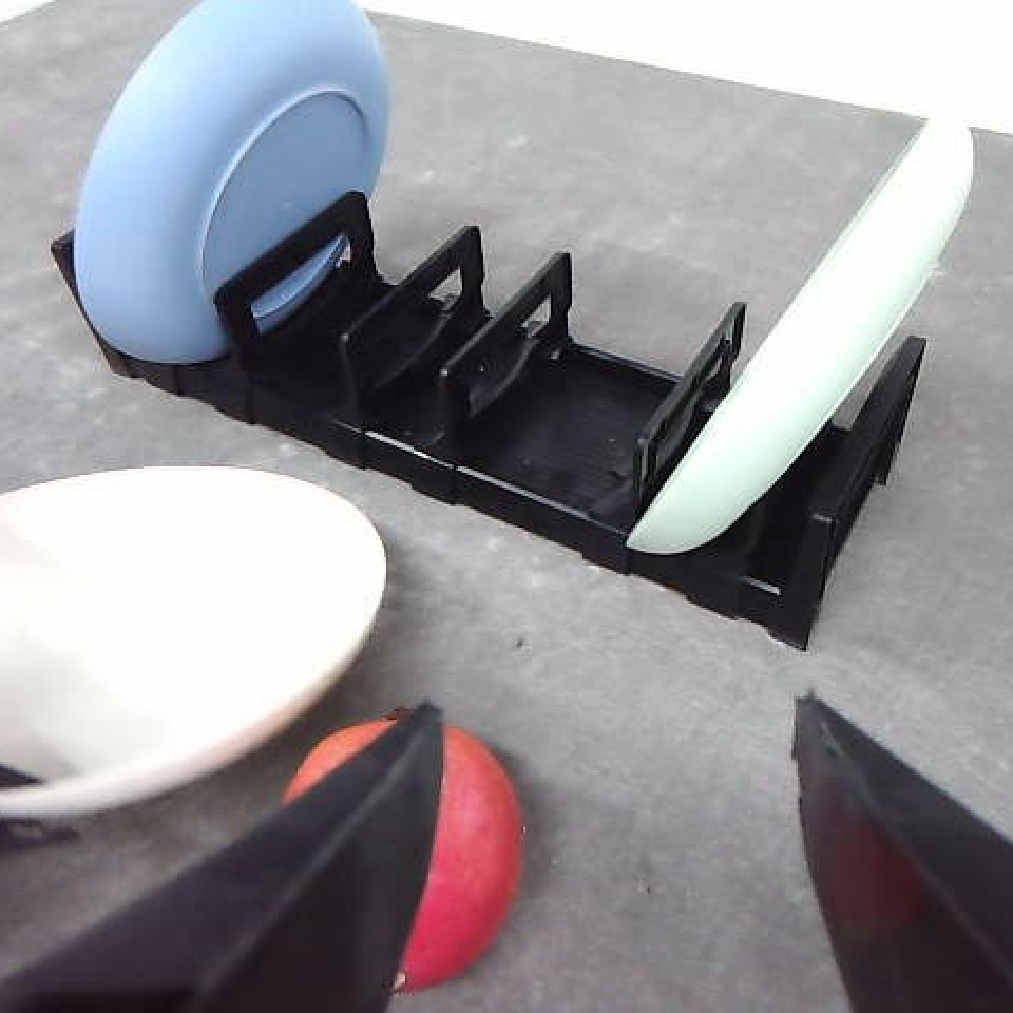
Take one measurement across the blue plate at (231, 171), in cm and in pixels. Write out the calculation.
Physical span ≈ 9.9 cm
Opposite edges: (132, 79), (294, 230)
Apparent span = √((294 − 132)² + (230 − 79)²) = 221 px
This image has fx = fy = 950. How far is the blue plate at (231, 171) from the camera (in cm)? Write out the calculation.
Distance from the camera = focal length × physical span / apparent span = 950 × 9.9 / 221 = 42.6 cm
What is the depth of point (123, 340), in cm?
43.5
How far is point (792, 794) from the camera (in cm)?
34.8
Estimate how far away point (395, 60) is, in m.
0.765
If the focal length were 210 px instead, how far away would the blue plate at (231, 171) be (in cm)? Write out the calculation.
Distance from the camera = focal length × physical span / apparent span = 210 × 9.9 / 221 = 9.4 cm
